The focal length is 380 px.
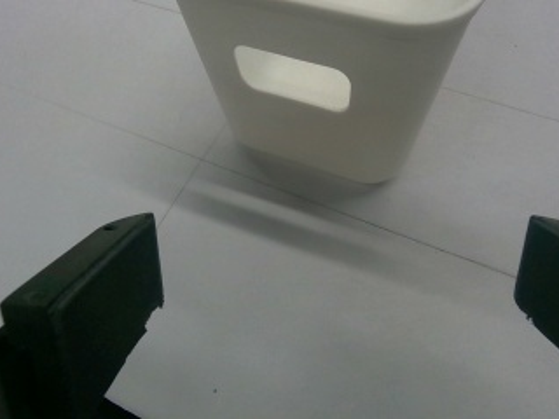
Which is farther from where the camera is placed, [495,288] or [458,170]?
[458,170]

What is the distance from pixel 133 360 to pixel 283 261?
2.88 inches

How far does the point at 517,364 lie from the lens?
14.3cm

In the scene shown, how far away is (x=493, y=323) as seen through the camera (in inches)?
5.92

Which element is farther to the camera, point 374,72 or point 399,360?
point 399,360

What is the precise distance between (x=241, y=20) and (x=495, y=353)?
15.3 cm

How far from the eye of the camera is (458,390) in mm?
141

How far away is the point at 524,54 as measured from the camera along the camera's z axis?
21.1 cm

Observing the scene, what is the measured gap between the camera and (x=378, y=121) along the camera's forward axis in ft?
0.426

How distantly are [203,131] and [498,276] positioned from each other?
0.522 ft

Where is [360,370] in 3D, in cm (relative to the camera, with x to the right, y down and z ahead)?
(3.2, 6.4, 14.8)

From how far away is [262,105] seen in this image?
0.489 feet

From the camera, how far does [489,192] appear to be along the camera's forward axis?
176mm

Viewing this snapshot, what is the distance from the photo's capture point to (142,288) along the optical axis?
8.5 centimetres

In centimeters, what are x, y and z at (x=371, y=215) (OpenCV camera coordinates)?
(4.3, 0.3, 17.5)

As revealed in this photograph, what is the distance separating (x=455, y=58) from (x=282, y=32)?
0.151 meters

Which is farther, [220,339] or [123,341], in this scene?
[220,339]
